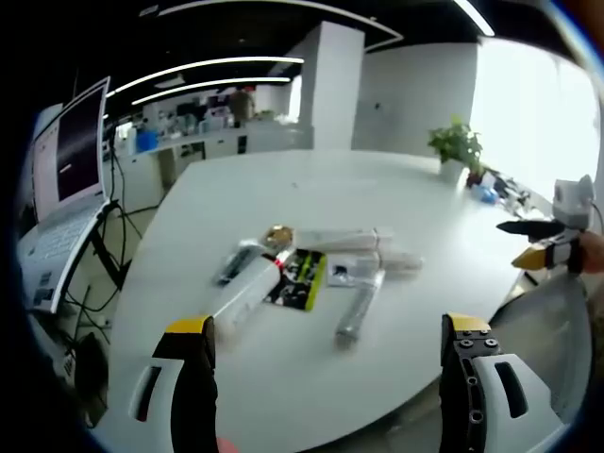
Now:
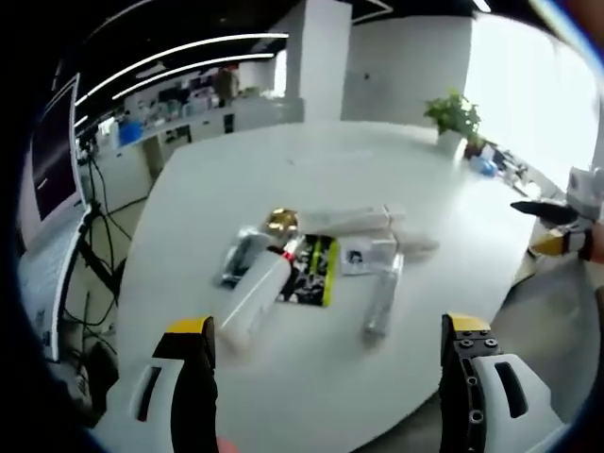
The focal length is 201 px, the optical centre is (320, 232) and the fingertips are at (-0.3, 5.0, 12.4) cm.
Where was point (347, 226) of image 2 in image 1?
[338, 244]
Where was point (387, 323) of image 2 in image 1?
[360, 328]
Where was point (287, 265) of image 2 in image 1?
[277, 272]
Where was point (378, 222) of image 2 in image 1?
[366, 242]
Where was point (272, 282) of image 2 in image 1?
[261, 285]
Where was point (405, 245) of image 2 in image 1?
[387, 263]
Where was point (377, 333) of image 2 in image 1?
[352, 337]
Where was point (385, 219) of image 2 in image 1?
[373, 240]
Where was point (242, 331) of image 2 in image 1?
[227, 323]
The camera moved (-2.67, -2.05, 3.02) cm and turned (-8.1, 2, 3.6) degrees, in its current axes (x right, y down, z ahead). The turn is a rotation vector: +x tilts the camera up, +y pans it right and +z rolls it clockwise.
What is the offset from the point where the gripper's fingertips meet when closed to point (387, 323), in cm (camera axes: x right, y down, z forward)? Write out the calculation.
In image 1: (360, 328)
Lens distortion: too large to triangulate
Depth ≈ 18.5 cm
Right of the camera ≈ 6.9 cm
Down from the camera ≈ 9.4 cm
Offset = (right, down, depth) - fingertips = (6.9, 9.4, 18.5) - (-0.3, 5.0, 12.4) = (7.2, 4.4, 6.1) cm
Would the fingertips close on that exact spot? no
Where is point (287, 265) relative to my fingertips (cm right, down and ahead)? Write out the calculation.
In image 1: (277, 272)
Lens distortion: small
With the camera's turn undone = (277, 272) rotated by (8.1, -2, -3.6) degrees = (272, 246)
Parallax in y = 246 - 265 = -19 px
Pixels from centre = 246 - 232 = 14 px
Depth = (focal length · move down - pixels from centre · move ahead) / parallax = (201 · (-2.05) - 14 · 3.02) / (-19) = (-412.05 - 42.28) / (-19) = -454.33 / (-19) = 23.9 cm
Right of the camera ≈ -4.1 cm
Down from the camera ≈ 4.0 cm
Offset = (right, down, depth) - fingertips = (-4.1, 4.0, 23.9) - (-0.3, 5.0, 12.4) = (-3.8, -1.0, 11.5) cm
Would the fingertips close on that exact spot? no
